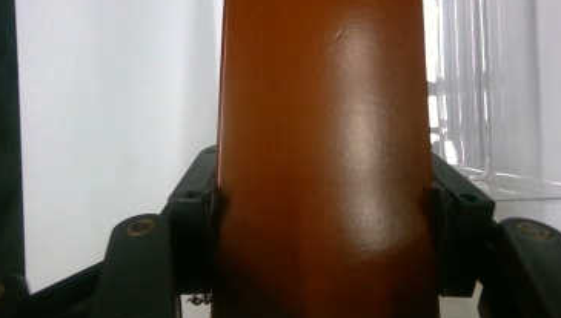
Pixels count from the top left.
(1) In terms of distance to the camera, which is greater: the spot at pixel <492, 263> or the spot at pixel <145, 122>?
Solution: The spot at pixel <145, 122>.
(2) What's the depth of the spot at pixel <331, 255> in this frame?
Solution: Approximately 80 millimetres.
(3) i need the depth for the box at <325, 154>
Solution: Approximately 81 millimetres.
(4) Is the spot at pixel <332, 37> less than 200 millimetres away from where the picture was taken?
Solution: Yes.
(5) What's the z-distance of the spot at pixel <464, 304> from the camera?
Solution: Approximately 219 millimetres.
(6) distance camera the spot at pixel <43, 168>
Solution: Approximately 238 millimetres.
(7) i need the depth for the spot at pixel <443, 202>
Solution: Approximately 76 millimetres.
